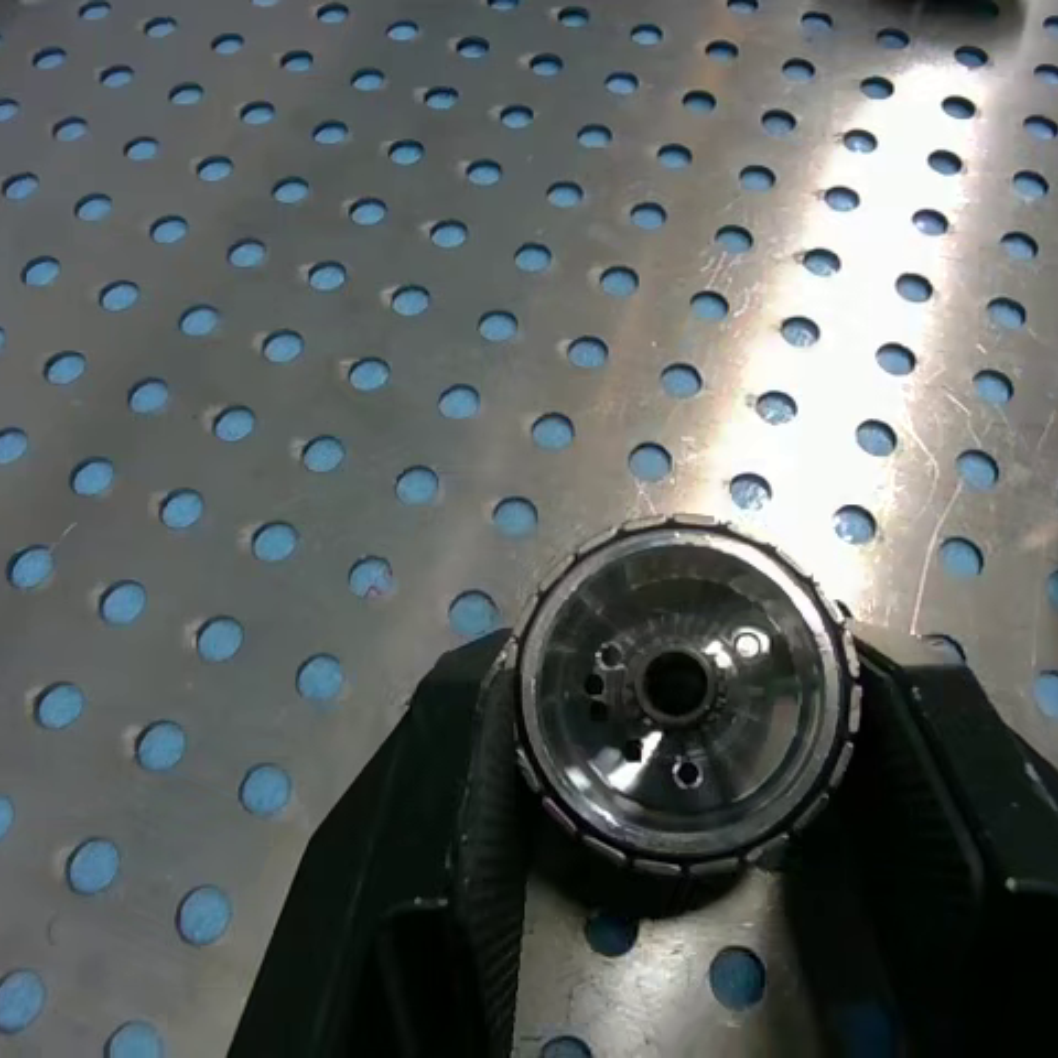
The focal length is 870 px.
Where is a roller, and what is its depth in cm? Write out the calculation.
Pixel: (684, 702)
Endpoints: (560, 576), (806, 823)
Size in the image = √((806 − 560)² + (823 − 576)²) = 349 px
Actual size ≈ 3.9 cm
Distance = focal length × actual size / size in the image = 870 × 3.9 / 349 = 9.7 cm
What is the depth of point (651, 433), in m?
0.125
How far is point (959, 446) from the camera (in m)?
0.124
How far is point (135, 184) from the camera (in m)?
0.147
